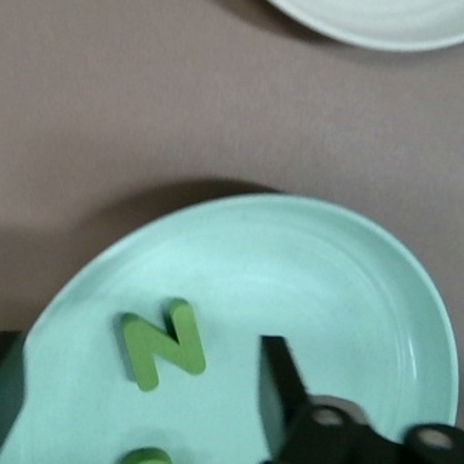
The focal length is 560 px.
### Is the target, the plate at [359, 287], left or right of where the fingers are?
Right for the plate at [359, 287].

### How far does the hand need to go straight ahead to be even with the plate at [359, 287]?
Approx. 77 millimetres.

